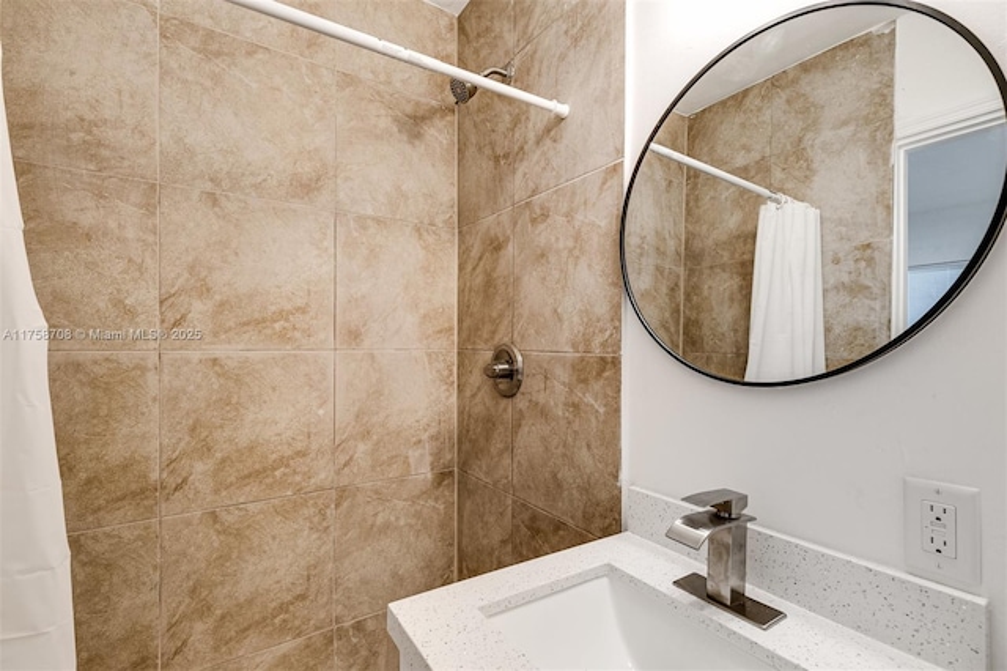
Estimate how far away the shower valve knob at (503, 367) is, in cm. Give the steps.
Opposite edges: (504, 343), (505, 398)
Physical span ≈ 15.6 cm
Span in pixels = √((505 - 504)² + (398 - 343)²) = 55 px
Focal length ≈ 470 px
Distance from the camera = focal length · physical span / span in pixels = 470 · 15.6 / 55 = 133.3 cm
